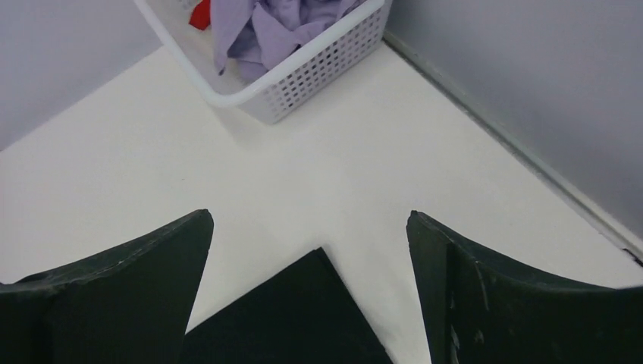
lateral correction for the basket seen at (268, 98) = left
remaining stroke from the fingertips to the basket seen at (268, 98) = 216 millimeters
